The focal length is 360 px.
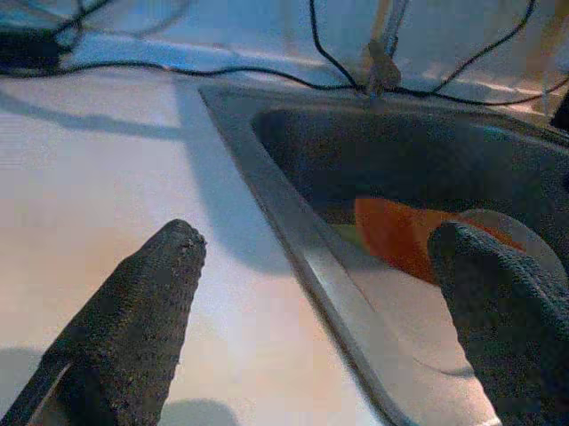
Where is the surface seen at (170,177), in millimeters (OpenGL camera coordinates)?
(-77, 25, -240)

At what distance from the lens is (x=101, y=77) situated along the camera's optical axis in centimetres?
38.3

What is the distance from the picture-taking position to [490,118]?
58.5cm

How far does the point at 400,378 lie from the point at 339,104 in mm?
406

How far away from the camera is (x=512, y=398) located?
6.9 centimetres

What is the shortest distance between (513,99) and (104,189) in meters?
0.749

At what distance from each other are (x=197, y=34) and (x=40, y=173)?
0.318m

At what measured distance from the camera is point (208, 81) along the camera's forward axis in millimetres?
450

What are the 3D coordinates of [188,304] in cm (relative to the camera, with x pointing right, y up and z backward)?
(-2.4, -2.3, -9.0)

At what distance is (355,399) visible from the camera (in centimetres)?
13.1

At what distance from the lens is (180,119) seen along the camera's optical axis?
13.09 inches

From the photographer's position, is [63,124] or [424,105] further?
[424,105]

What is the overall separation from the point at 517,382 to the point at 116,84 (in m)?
0.411

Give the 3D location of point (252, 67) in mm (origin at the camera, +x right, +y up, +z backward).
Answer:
(-44, 203, -491)

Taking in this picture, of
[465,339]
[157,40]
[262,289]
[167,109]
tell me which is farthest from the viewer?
[157,40]

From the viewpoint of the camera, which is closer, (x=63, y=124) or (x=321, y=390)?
(x=321, y=390)

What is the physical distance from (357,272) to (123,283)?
5.56 inches

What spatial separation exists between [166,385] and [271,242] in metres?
0.128

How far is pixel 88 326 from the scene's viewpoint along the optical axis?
0.061 metres

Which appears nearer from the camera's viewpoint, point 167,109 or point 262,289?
point 262,289

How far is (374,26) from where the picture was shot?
52.1 centimetres

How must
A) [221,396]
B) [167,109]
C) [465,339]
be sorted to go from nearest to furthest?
[465,339] → [221,396] → [167,109]

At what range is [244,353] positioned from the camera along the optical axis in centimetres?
14.0
